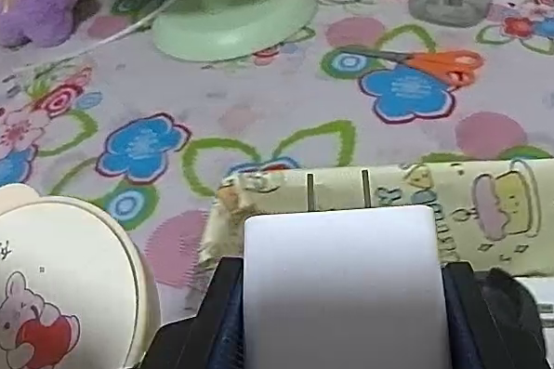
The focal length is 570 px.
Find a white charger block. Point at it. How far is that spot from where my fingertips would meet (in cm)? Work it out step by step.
Where the fingertips would meet: at (348, 291), depth: about 12.9 cm
White charger block: at (346, 303), depth: about 10.2 cm
Forward = object depth - fingertip depth = 10.2 - 12.9 = -2.7 cm
Right of the fingertips: about -0.1 cm
Down from the fingertips: about -0.5 cm
Straight-line distance = sqrt(forward^2 + right^2 + down^2) = sqrt((-2.7)^2 + (-0.1)^2 + (-0.5)^2) = 2.7 cm
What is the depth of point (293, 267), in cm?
10.7
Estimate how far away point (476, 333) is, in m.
0.092
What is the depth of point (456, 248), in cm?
27.3
